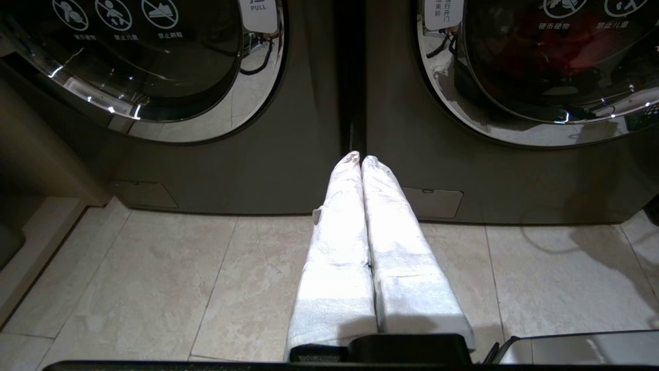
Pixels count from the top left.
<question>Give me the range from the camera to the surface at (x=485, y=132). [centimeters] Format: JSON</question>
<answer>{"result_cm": 62.3}</answer>
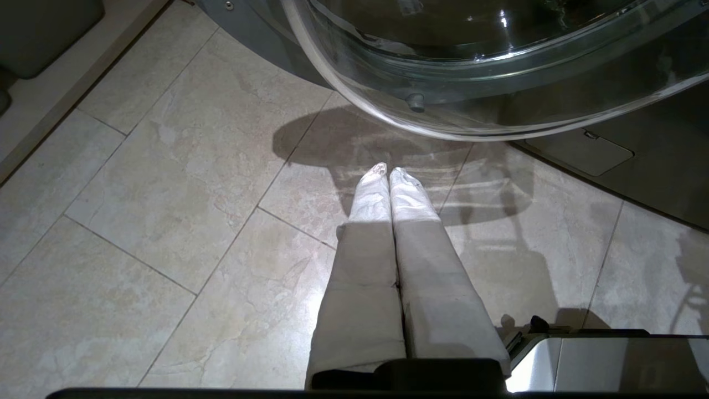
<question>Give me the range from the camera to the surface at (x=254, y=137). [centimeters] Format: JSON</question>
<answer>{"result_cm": 80.4}</answer>
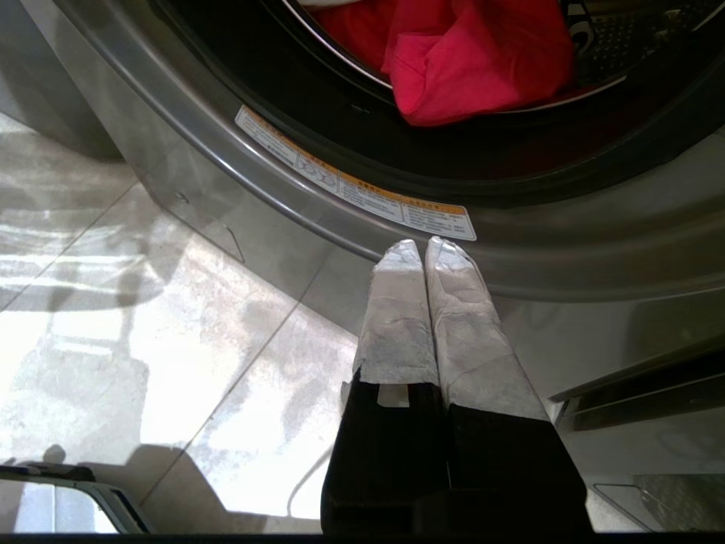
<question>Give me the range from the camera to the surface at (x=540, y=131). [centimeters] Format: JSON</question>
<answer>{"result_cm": 36.5}</answer>
